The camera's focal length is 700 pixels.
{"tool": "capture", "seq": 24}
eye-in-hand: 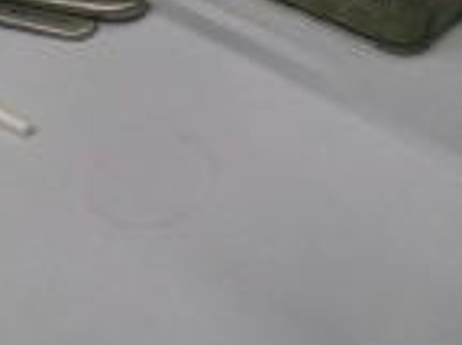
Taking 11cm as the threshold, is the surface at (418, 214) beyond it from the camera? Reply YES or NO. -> YES
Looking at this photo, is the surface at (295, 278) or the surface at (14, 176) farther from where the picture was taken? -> the surface at (14, 176)
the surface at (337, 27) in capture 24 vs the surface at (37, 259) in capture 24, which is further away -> the surface at (337, 27) in capture 24
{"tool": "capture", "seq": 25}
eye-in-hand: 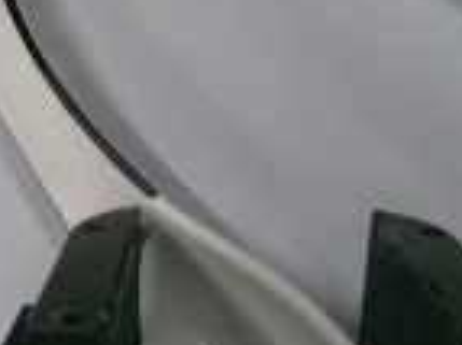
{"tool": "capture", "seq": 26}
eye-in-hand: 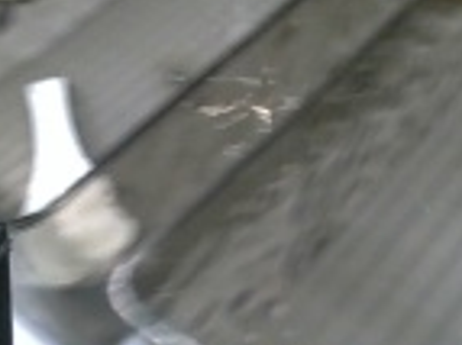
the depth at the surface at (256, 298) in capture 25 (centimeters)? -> 8.7cm
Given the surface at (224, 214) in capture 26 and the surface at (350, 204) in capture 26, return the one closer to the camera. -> the surface at (224, 214) in capture 26
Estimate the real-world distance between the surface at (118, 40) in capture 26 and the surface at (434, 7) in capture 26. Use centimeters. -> 15.8cm
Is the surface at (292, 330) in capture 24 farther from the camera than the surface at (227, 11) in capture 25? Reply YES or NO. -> YES
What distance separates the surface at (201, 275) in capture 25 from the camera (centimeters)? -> 9.3cm
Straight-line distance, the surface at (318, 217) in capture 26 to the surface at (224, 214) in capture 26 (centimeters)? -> 5.9cm
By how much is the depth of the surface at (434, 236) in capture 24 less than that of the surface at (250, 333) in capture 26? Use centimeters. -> 4.6cm
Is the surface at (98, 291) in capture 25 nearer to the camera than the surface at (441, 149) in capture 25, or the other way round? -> the surface at (98, 291) in capture 25
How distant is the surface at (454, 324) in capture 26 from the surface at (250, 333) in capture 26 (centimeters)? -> 6.5cm
